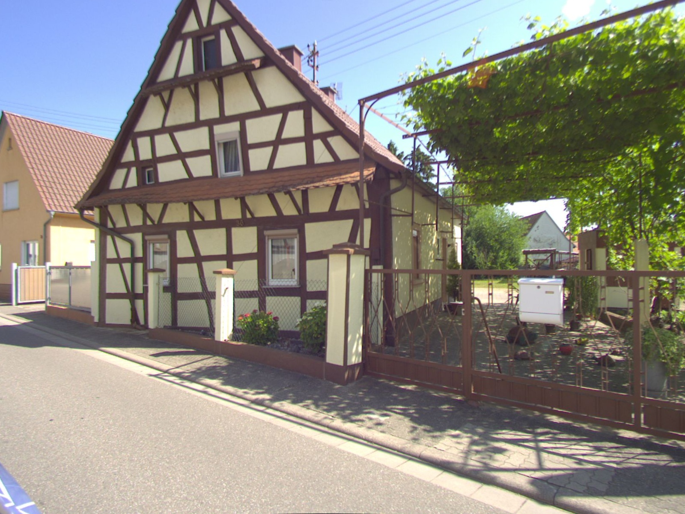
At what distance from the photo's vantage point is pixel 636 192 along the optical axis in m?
9.11

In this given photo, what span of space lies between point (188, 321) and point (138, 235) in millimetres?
2326

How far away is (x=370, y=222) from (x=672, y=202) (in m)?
4.85

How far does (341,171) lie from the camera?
7.68 m

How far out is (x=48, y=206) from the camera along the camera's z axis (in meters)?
16.8

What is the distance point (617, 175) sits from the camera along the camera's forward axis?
32.8 feet

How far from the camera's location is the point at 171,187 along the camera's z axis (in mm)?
9261

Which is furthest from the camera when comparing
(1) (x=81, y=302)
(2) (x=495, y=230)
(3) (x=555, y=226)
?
(3) (x=555, y=226)

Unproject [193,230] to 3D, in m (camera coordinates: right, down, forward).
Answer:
(-3.23, -0.56, 9.16)

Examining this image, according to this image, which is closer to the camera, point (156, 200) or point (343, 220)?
point (343, 220)

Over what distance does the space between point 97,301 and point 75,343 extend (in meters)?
1.44

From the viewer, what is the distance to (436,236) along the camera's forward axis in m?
12.0

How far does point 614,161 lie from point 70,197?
19702 mm

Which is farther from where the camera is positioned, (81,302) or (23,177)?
(23,177)

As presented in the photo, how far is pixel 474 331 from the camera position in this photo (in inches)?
380

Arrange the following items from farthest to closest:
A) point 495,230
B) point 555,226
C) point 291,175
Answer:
point 555,226 → point 495,230 → point 291,175

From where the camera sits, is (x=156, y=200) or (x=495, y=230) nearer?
(x=156, y=200)

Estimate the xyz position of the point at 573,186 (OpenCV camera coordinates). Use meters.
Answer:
(6.69, -2.00, 12.62)

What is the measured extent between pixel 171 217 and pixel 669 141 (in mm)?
9257

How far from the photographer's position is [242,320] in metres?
7.33

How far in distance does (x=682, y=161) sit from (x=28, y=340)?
13.0 metres

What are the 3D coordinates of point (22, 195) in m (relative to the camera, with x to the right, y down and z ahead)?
(-13.86, -2.58, 18.10)

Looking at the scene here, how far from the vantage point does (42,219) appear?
17198mm
